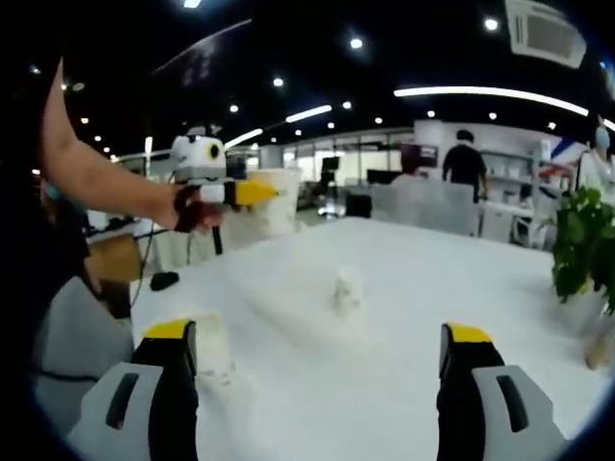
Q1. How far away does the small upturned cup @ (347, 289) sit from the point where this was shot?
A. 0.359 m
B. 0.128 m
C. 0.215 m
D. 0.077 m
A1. A.

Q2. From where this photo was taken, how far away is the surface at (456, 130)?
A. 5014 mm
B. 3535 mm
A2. B.

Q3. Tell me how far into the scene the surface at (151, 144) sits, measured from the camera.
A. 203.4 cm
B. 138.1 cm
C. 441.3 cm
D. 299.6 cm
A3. C.

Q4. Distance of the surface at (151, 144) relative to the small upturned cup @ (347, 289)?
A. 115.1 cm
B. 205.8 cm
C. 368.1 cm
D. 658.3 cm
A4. D.

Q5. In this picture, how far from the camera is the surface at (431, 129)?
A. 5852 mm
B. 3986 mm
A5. B.

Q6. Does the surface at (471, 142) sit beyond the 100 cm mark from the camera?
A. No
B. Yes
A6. B.

